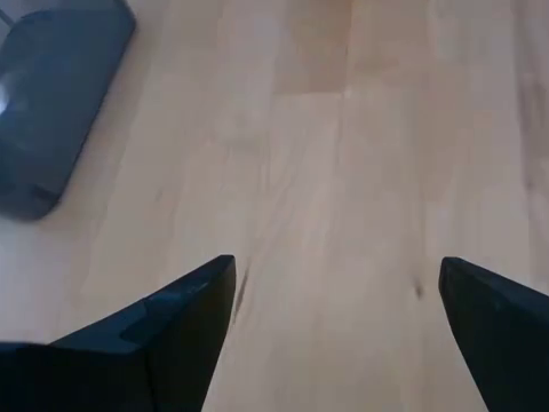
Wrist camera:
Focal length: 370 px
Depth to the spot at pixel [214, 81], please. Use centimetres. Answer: ~24.6 cm
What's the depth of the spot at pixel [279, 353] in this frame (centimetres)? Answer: ~17.5 cm
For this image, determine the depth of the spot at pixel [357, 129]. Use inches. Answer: ~8.2 in
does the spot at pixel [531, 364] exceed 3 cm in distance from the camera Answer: Yes
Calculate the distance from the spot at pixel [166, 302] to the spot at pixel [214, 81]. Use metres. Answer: ~0.197 m
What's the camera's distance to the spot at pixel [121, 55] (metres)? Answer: ~0.275 m
